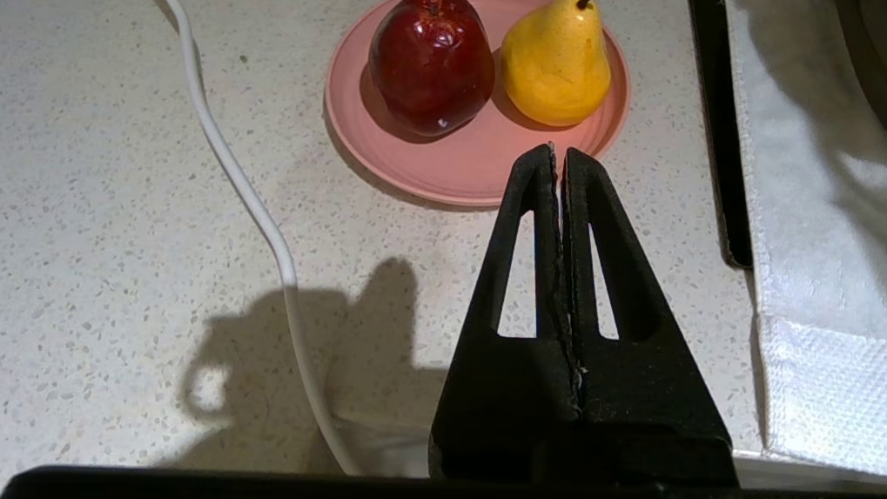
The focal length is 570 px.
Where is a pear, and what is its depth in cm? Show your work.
Position in the image: (554, 56)
Edge pixels: (552, 2), (558, 125)
Size in pixels = sqrt((558 - 552)^2 + (125 - 2)^2) = 123 px
Physical size ≈ 7.3 cm
Depth = focal length * physical size / size in pixels = 570 * 7.3 / 123 = 33.8 cm
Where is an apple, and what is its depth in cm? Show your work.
Position in the image: (431, 62)
Edge pixels: (399, 2), (467, 122)
Size in pixels = sqrt((467 - 399)^2 + (122 - 2)^2) = 138 px
Physical size ≈ 7.8 cm
Depth = focal length * physical size / size in pixels = 570 * 7.8 / 138 = 32.2 cm
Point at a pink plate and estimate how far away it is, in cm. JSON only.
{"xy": [450, 169], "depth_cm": 34.0}
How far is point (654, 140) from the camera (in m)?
0.361
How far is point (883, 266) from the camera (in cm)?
31.5
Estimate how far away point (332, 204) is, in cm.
32.9
